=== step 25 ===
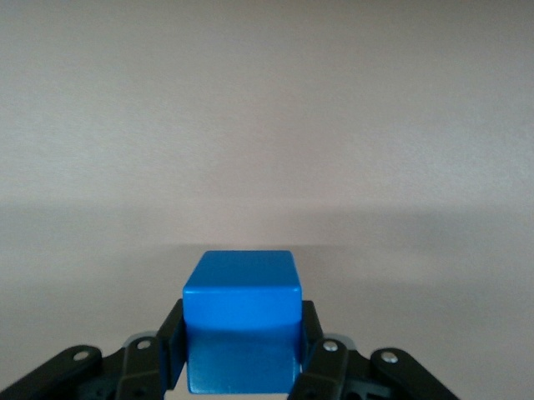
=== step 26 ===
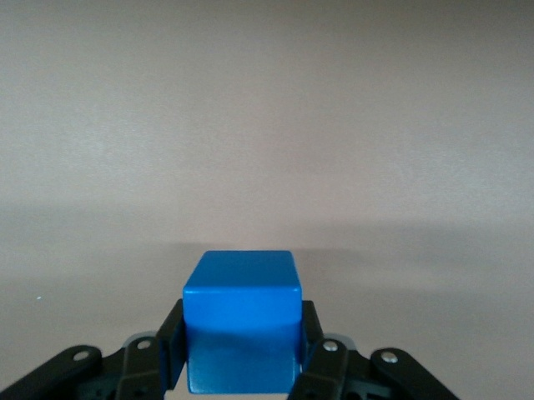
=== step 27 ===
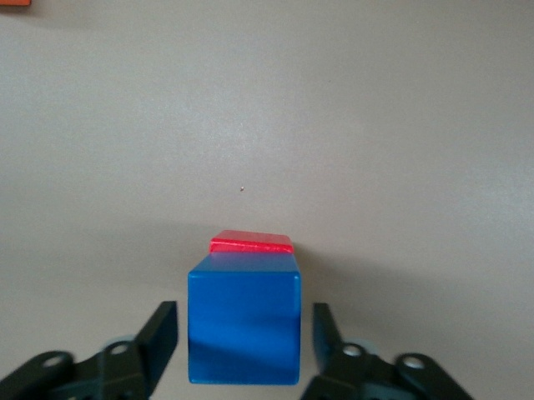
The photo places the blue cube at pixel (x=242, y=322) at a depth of 0.141 m.
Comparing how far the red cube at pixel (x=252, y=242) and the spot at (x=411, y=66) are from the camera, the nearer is the red cube at pixel (x=252, y=242).
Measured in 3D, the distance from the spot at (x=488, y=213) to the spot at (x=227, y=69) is 0.264 m.
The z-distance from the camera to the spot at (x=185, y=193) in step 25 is 0.235 m.
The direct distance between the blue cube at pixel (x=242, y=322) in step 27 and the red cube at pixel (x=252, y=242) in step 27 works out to 0.064 m.
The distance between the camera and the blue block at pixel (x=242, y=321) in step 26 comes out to 0.131 m.
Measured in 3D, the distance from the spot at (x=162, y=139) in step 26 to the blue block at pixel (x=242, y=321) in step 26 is 0.173 m.
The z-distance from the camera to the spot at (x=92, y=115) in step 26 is 0.254 m.
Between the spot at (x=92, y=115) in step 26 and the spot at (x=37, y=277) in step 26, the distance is 0.138 m.
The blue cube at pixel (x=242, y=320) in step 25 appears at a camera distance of 0.130 m.
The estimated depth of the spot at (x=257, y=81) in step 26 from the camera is 0.251 m.
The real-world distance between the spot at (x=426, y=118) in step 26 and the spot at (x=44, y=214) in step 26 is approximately 0.312 m.
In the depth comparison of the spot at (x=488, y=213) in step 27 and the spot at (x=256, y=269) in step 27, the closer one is the spot at (x=256, y=269) in step 27.
